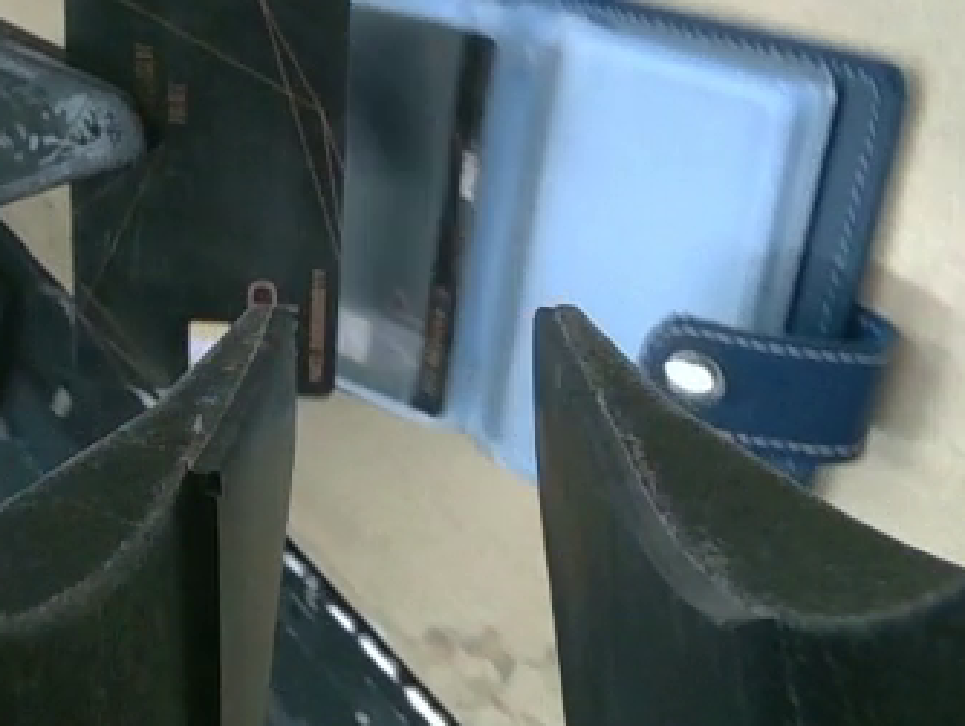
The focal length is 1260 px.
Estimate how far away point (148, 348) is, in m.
0.249
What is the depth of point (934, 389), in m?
0.209
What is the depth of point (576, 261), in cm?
24.4
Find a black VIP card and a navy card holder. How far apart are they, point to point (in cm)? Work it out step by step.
Black VIP card: pixel (209, 224), depth ~ 24.5 cm
Navy card holder: pixel (677, 137), depth ~ 22.4 cm
Difference in the image plane ~ 8.8 cm
Depth difference = 24.5 - 22.4 = 2.1 cm
Distance = sqrt(difference in the image plane**2 + depth difference**2) = sqrt(8.8**2 + 2.1**2) = 9.0 cm
